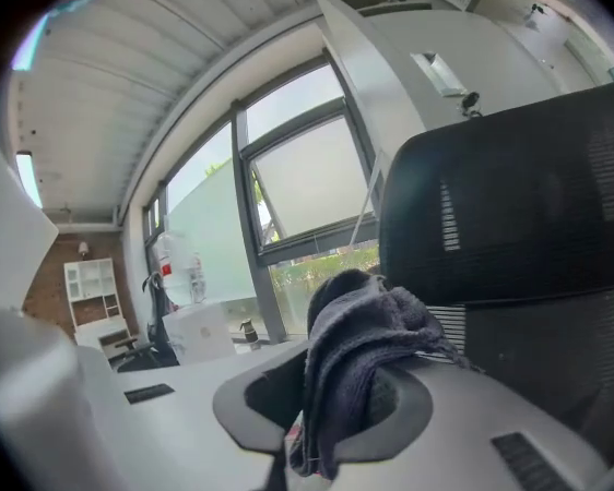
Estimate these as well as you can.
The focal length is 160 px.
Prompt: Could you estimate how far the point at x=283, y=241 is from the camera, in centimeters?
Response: 110.6

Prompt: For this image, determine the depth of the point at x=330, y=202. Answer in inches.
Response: 43.8

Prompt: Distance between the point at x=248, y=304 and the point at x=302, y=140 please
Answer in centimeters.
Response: 138.9

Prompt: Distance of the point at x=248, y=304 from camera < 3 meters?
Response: yes

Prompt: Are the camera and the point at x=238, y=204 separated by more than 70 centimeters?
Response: yes

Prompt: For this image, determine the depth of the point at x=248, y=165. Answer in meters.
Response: 1.283

